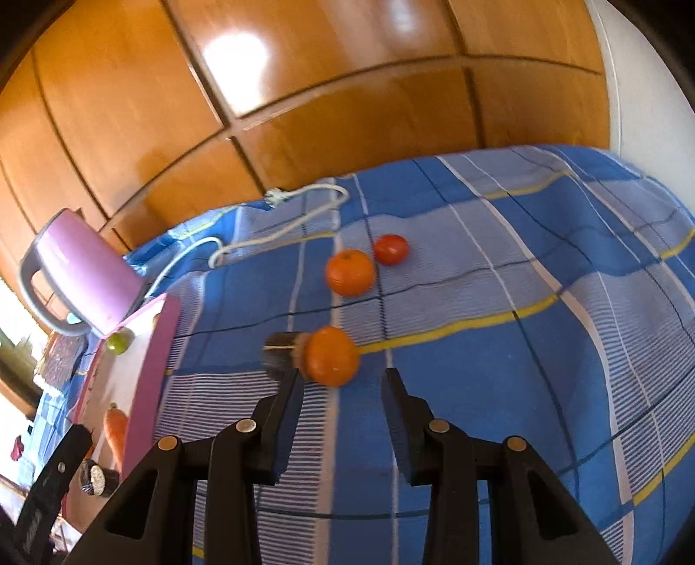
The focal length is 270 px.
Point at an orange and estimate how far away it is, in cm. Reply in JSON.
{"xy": [351, 275], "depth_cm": 20.4}
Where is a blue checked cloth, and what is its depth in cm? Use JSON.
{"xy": [537, 310], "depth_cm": 14.7}
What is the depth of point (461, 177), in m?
0.29
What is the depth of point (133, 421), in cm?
15.6
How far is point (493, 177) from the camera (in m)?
0.27
